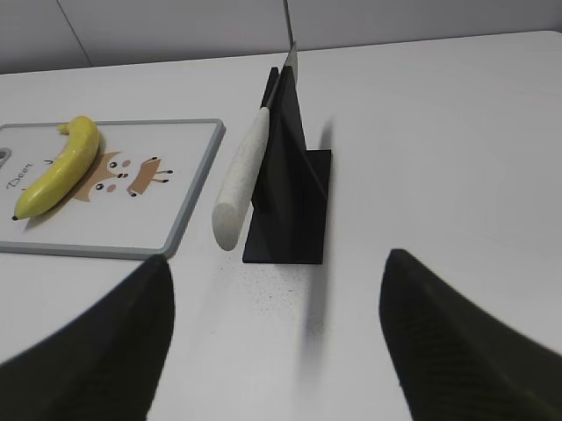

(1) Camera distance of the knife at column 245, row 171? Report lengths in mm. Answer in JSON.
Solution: {"value_mm": 292}
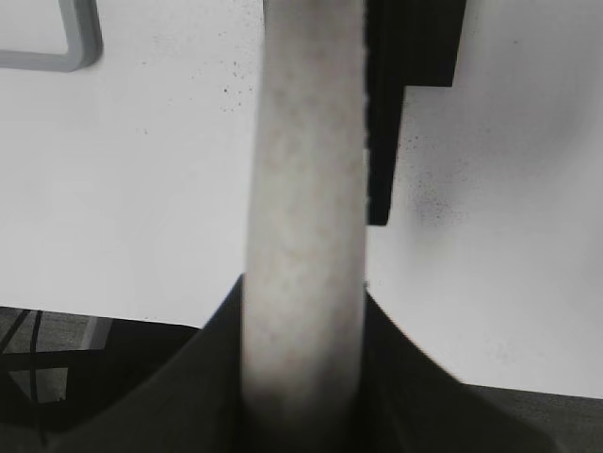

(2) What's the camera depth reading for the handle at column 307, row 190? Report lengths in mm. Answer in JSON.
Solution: {"value_mm": 65}
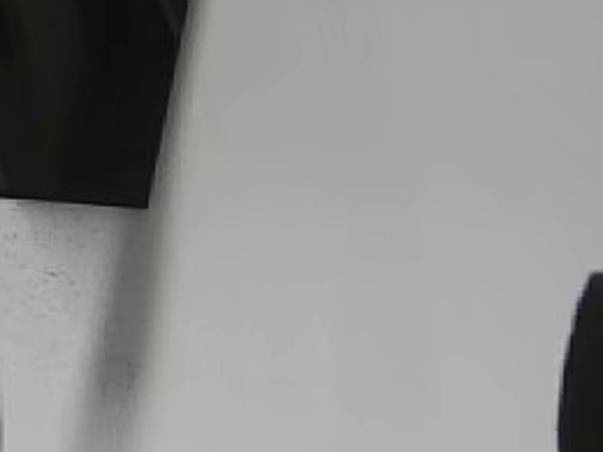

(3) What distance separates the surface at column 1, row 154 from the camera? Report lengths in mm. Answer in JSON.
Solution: {"value_mm": 380}
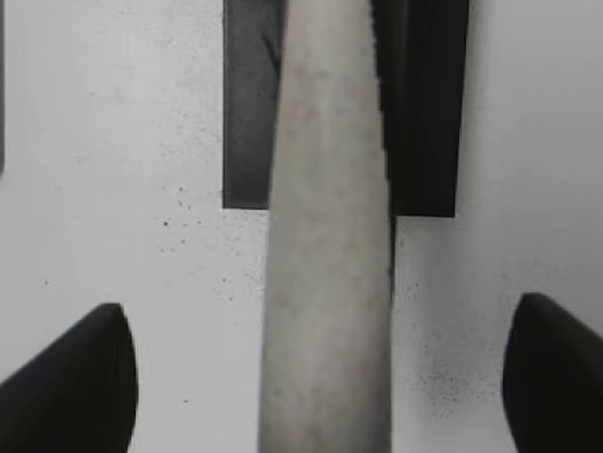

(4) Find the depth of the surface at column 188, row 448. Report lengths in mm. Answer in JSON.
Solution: {"value_mm": 252}
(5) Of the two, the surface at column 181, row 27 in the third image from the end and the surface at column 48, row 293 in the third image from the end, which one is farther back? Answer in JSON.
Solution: {"value": "surface at column 48, row 293 in the third image from the end"}
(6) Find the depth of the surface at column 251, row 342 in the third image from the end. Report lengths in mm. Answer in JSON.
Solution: {"value_mm": 71}
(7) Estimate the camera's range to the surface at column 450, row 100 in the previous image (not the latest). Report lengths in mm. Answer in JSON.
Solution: {"value_mm": 432}
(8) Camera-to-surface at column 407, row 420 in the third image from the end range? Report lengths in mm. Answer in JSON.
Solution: {"value_mm": 61}
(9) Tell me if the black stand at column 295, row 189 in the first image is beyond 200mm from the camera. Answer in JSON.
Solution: {"value": true}
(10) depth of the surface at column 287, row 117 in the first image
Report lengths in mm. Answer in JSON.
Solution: {"value_mm": 396}
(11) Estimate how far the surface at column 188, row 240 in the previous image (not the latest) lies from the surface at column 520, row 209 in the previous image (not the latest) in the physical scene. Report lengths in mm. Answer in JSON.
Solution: {"value_mm": 117}
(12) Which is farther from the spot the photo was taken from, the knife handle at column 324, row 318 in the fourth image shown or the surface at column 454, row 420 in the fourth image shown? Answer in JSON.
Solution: {"value": "surface at column 454, row 420 in the fourth image shown"}
